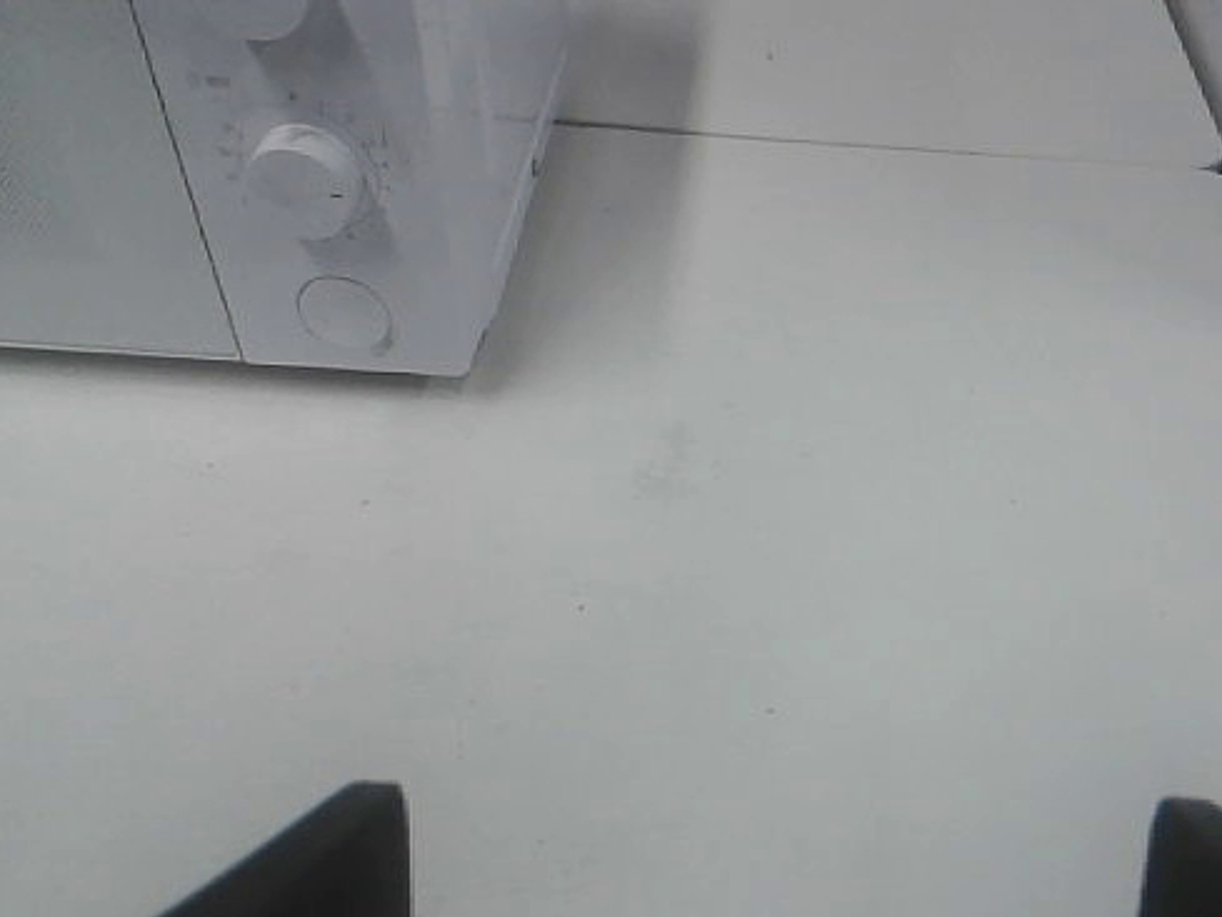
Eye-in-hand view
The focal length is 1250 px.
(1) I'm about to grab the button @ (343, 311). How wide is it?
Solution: 3.6 cm
